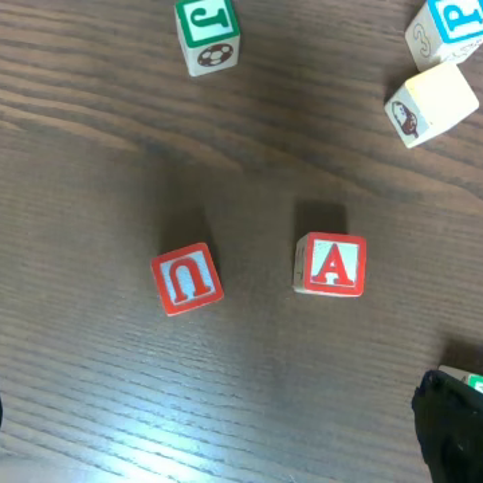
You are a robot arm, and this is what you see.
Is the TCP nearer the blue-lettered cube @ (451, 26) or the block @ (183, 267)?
the block

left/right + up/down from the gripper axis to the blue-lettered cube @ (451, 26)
13.4 cm right, 7.4 cm up

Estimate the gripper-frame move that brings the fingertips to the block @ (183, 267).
0.9 cm left, 3.5 cm down, 11.9 cm forward

